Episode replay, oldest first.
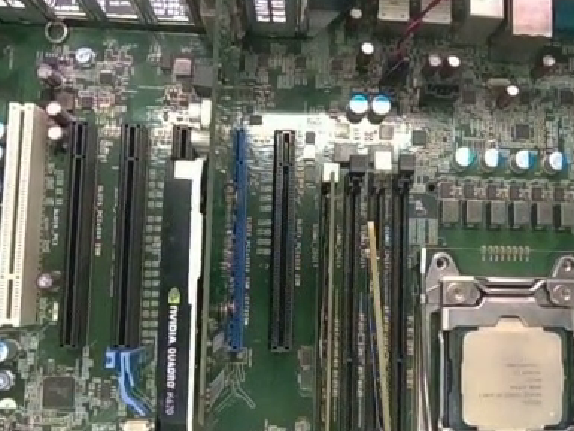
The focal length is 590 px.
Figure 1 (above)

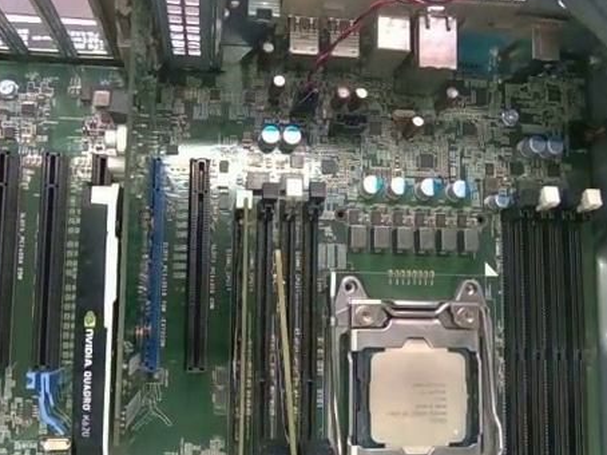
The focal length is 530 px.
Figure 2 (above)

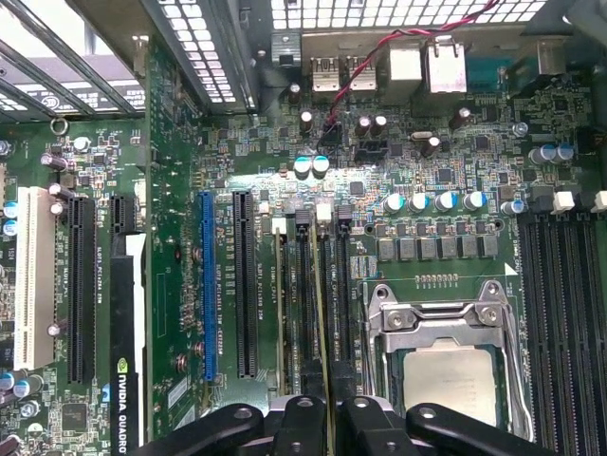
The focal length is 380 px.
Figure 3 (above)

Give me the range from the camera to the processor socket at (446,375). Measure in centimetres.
17.8 cm.

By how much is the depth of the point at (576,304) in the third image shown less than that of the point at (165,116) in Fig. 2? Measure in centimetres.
4.9 cm.

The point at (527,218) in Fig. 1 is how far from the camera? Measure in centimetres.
24.0 cm.

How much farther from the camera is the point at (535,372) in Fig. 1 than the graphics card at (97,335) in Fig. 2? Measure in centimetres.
8.2 cm.

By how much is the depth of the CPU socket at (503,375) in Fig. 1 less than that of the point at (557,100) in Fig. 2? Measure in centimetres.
3.6 cm.

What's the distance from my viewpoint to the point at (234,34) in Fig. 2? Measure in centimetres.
23.7 cm.

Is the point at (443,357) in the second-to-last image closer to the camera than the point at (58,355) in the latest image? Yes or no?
No.

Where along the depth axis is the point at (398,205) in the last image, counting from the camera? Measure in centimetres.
18.3 cm.

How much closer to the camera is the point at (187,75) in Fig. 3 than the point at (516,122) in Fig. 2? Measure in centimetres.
10.8 cm.

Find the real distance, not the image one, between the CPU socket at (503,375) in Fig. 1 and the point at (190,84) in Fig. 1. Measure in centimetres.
17.8 cm.

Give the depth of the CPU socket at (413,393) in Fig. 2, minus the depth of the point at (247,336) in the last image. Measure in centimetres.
4.3 cm.

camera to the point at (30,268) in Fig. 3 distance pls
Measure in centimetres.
17.3 cm.

